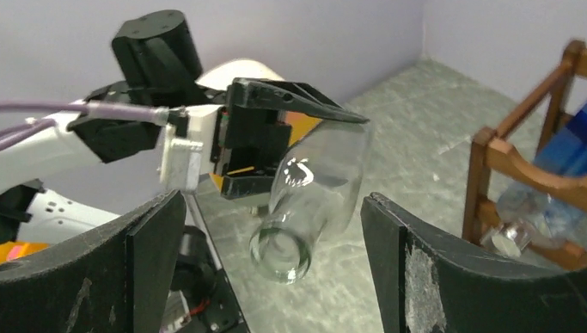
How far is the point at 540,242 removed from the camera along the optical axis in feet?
1.386

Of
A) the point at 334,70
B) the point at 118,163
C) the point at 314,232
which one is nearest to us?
the point at 314,232

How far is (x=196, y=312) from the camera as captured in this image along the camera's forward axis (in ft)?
2.111

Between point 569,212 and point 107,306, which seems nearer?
point 107,306

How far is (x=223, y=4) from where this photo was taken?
2.312ft

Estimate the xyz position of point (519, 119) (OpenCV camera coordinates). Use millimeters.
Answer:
(275, -58, 453)

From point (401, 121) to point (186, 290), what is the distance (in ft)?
1.872

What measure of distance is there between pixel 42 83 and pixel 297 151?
0.607 m

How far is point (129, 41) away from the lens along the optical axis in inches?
12.61

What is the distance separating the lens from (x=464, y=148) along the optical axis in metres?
0.753

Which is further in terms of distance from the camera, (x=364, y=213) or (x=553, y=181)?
(x=553, y=181)

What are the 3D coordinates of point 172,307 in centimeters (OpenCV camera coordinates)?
(-21.5, 24.9, 66.4)

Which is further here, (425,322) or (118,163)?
(118,163)

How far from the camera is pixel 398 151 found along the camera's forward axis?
0.793 meters

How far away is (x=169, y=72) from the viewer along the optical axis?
330mm

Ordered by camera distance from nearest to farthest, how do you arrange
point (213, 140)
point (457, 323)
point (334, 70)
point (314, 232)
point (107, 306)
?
point (457, 323), point (107, 306), point (314, 232), point (213, 140), point (334, 70)

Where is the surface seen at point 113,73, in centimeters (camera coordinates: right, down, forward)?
(-34.0, -17.5, 68.7)

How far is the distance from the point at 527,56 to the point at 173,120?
74.4 cm

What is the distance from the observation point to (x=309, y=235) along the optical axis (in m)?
0.175

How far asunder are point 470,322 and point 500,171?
416 millimetres

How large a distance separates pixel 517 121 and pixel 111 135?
465mm

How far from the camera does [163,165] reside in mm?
264

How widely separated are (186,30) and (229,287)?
473 mm
